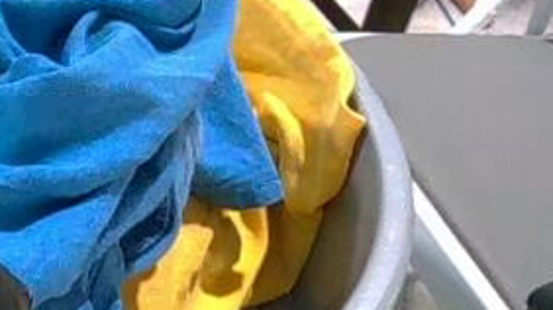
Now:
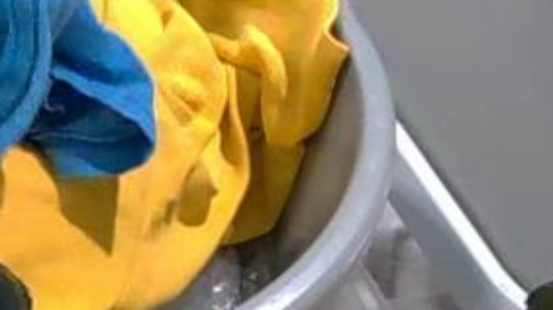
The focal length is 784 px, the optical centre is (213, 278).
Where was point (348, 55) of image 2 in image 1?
[364, 126]
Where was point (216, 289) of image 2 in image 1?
out of view
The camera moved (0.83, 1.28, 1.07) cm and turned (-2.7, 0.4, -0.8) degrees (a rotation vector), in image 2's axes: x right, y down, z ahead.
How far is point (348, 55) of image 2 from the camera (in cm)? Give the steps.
Same point in image 1: (364, 126)
Lens distortion: small
Corrected for the turn = (364, 126) rotated by (2.7, -0.4, 0.8) degrees = (362, 90)
Shift in y = 90 - 55 = 35 px
Pixels from centre = 90 - 278 = -188 px
Depth = (focal length · move down - pixels from centre · move ahead) / shift = (784 · 1.28 - (-188) · 1.07) / 35 = (1003.52 - (-201.16)) / 35 = 1204.68 / 35 = 34.4 cm
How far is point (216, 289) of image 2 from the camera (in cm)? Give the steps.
Same point in image 1: out of view, so can't triangulate
Depth by eye ≈ 35.9 cm
